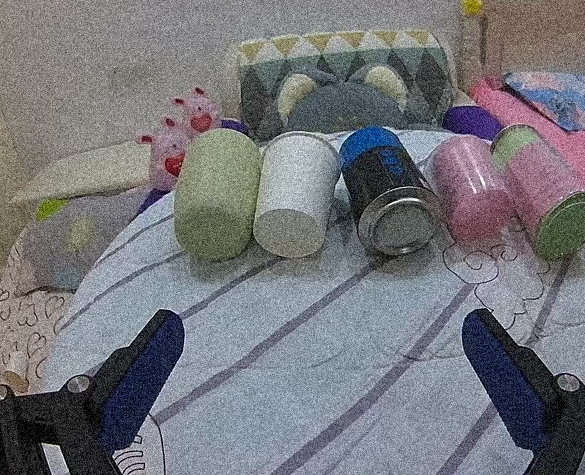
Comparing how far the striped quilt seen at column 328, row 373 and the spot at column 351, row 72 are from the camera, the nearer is the striped quilt seen at column 328, row 373.
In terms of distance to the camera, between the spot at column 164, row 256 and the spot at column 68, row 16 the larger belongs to the spot at column 68, row 16.
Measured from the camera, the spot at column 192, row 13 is 96.1 centimetres away.
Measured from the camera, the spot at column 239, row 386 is 17.8 centimetres away.
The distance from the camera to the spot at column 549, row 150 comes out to 21.4 centimetres.
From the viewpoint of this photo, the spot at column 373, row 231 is 22.7 centimetres away.
